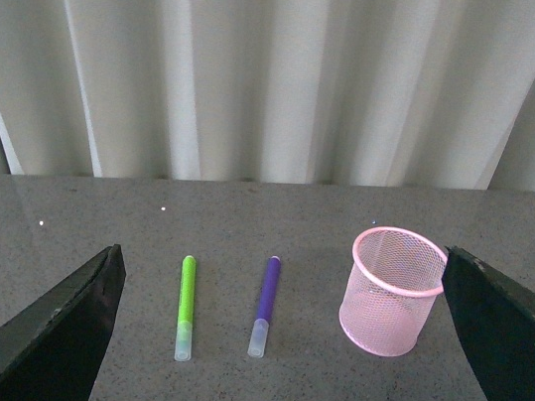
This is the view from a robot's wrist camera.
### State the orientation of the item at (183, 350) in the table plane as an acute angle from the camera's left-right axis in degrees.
83

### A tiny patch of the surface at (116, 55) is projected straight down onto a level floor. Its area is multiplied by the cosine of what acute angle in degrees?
86

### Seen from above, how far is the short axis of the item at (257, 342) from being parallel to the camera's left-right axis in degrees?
6

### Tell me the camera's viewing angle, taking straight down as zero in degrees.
56

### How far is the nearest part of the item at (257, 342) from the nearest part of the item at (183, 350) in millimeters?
56

